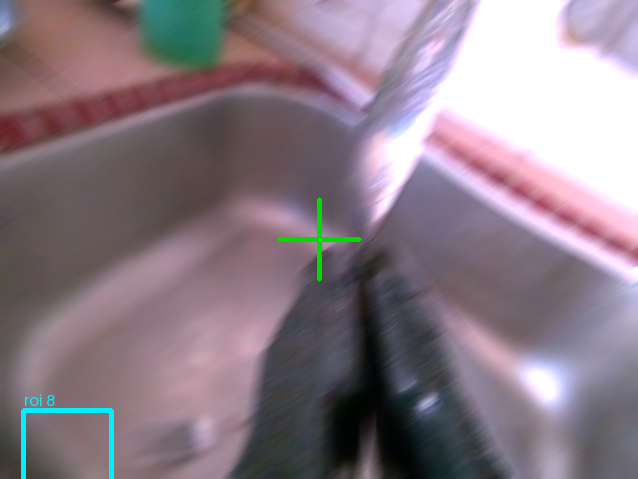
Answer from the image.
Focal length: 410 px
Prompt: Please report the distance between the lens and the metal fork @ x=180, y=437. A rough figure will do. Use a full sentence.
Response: In camera coordinates, the metal fork @ x=180, y=437 has a depth of 28 cm.

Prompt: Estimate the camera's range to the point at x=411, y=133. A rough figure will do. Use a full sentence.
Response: In this image, the depth of the point at x=411, y=133 is roughly 8 cm.

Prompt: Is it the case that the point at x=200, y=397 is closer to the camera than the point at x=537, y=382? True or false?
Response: True

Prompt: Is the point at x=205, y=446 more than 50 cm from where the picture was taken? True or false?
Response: False

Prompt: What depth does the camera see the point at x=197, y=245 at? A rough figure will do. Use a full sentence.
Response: Seen from the camera, the point at x=197, y=245 lies at a depth of 38 cm.

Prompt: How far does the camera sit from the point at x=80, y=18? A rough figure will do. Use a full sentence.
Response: The image puts the point at x=80, y=18 at a depth of 31 cm.

